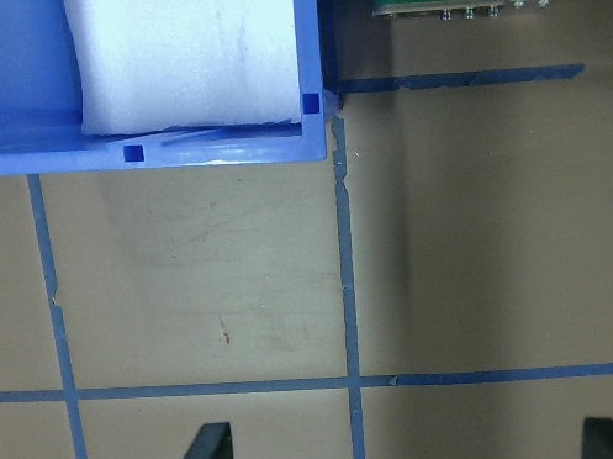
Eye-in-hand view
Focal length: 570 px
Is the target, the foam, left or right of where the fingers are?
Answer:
left
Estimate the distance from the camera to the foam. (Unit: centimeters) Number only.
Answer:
38.9
